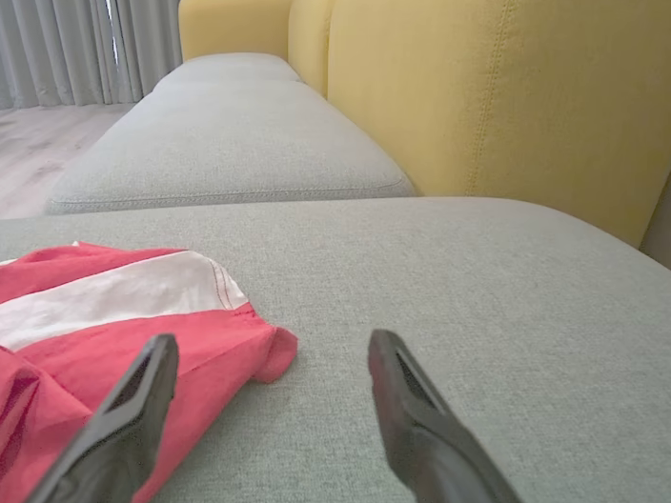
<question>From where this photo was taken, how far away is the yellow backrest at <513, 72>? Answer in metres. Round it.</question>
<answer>0.62m.</answer>
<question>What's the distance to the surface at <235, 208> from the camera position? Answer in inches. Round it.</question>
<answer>19in.</answer>
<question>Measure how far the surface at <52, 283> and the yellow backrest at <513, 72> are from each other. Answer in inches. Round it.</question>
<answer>23in.</answer>
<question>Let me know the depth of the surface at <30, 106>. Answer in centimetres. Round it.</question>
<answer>334cm.</answer>
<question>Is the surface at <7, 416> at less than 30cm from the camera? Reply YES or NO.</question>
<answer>YES.</answer>
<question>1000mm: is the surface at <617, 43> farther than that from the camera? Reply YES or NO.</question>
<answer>NO.</answer>
